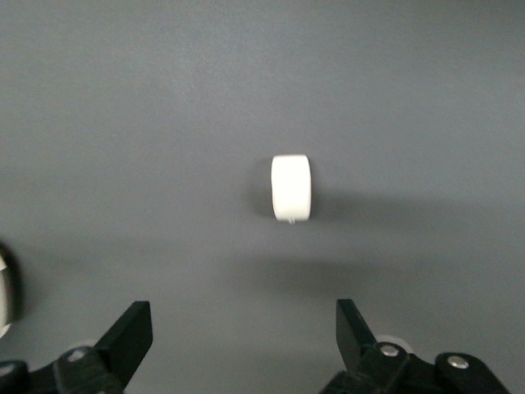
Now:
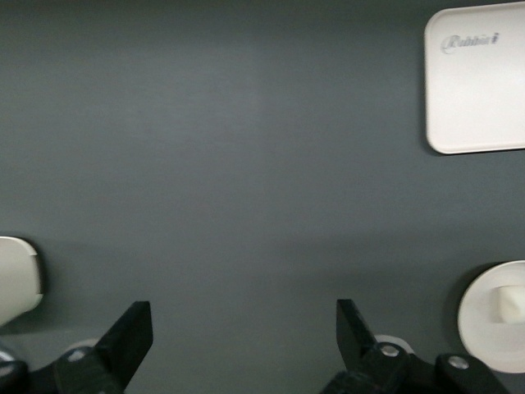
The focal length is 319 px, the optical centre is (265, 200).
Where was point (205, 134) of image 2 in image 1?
[300, 129]
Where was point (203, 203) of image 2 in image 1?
[273, 237]
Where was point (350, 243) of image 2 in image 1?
[486, 336]
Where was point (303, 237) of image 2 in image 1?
[416, 315]
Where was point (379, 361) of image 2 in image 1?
on the gripper
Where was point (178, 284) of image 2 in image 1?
[212, 344]
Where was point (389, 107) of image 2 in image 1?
out of view
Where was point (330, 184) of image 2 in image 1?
[481, 245]
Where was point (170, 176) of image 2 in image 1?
[229, 186]
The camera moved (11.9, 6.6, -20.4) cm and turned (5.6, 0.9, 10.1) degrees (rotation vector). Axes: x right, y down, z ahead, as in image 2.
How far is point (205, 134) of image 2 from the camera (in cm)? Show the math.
Match in image 1: (300, 129)
Lens distortion: small
Corrected for the turn = (300, 129) rotated by (-5.6, -0.9, -10.1) degrees = (284, 157)
Disparity in x = 284 - 205 = 79 px
Pixels from centre = 284 - 265 = 19 px
Depth = (focal length · move right - pixels from centre · move ahead) / disparity = (319 · 11.9 - 19 · (-20.4)) / 79 = (3796.1 - (-387.6)) / 79 = 4183.7 / 79 = 53.0 cm
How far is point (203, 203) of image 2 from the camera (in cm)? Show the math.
Match in image 1: (273, 237)
Lens distortion: small
Corrected for the turn = (273, 237) rotated by (-5.6, -0.9, -10.1) degrees = (277, 267)
Disparity in x = 277 - 203 = 74 px
Pixels from centre = 277 - 265 = 12 px
Depth = (focal length · move right - pixels from centre · move ahead) / disparity = (319 · 11.9 - 12 · (-20.4)) / 74 = (3796.1 - (-244.8)) / 74 = 4040.9 / 74 = 54.6 cm
